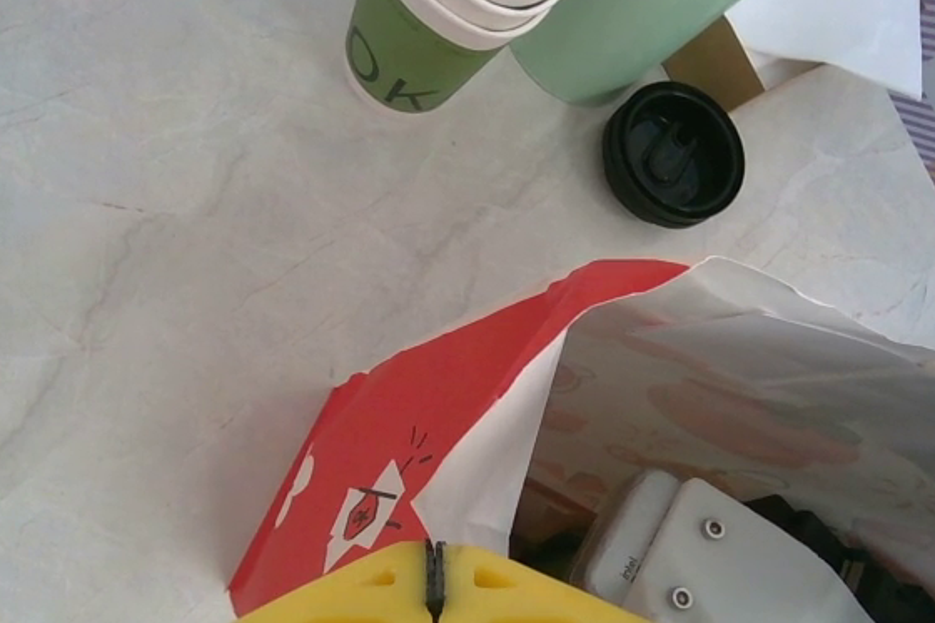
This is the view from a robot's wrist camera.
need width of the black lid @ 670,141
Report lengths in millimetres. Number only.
88
